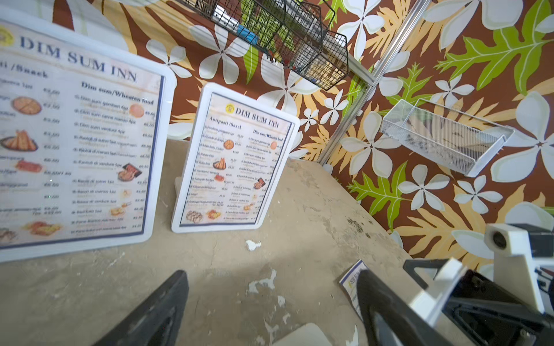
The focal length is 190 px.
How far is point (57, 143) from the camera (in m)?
0.187
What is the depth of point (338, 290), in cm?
37.4
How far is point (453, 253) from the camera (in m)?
0.599
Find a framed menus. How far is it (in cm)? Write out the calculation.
Location: (243, 132)
Edge pixels: (221, 230), (252, 99)
Size in pixels = √((252 − 221)² + (230 − 99)²) = 135 px
True size ≈ 21.8 cm
Depth = focal length × true size ÷ size in pixels = 190 × 21.8 ÷ 135 = 30.7 cm
